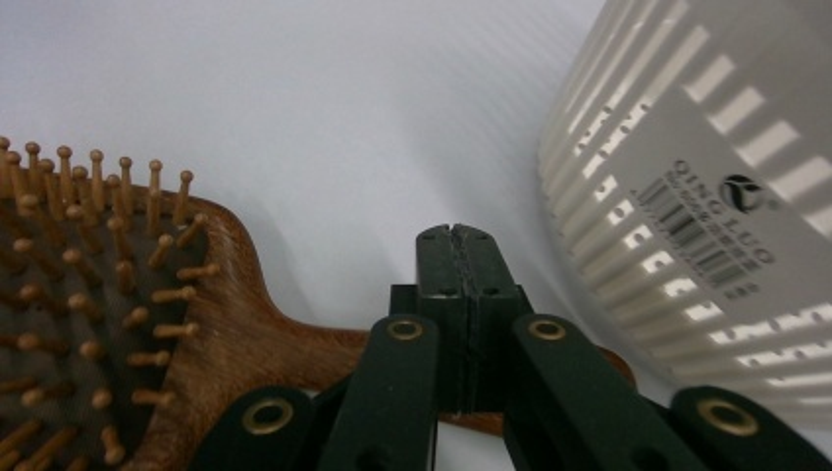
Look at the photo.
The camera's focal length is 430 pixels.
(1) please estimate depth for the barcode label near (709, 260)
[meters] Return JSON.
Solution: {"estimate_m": 0.094}
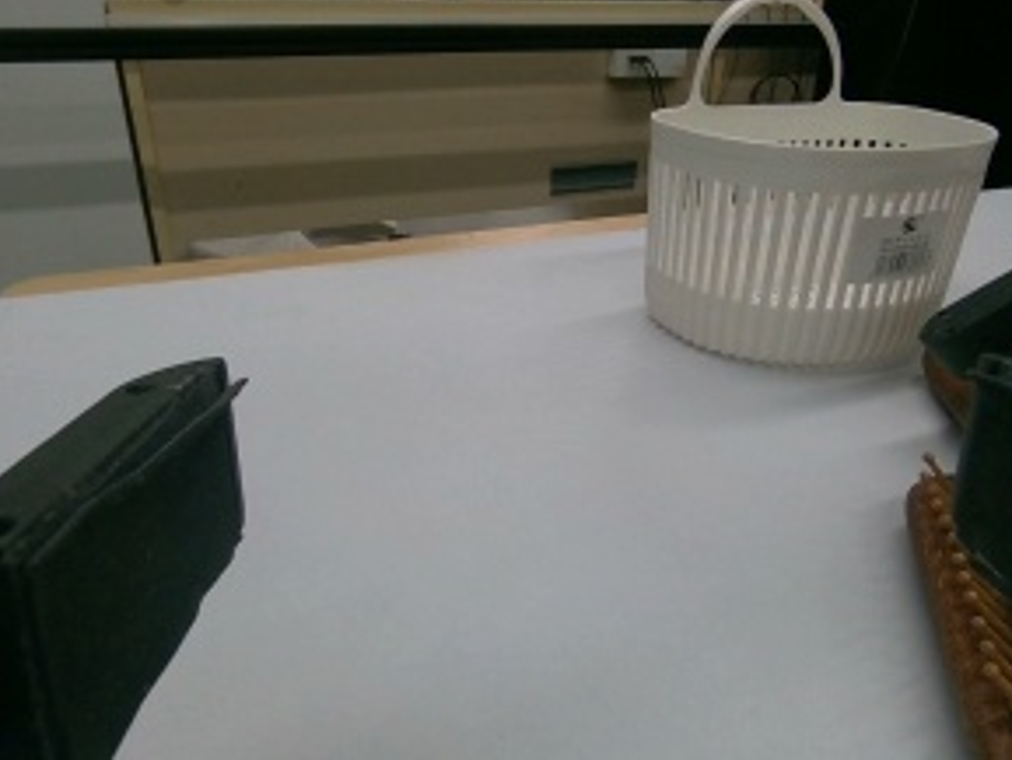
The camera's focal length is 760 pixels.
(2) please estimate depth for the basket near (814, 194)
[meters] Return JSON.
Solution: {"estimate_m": 0.307}
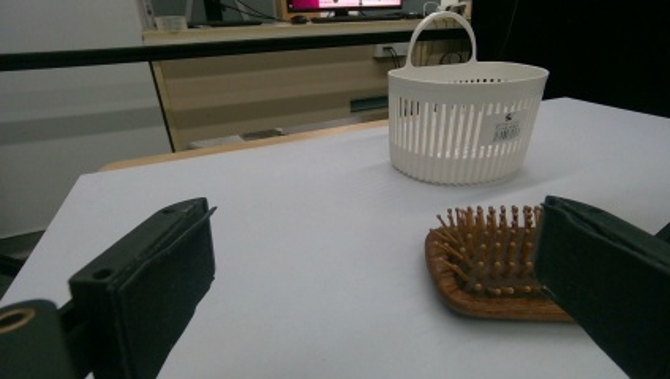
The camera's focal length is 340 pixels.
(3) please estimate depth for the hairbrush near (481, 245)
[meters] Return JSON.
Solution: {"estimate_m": 0.207}
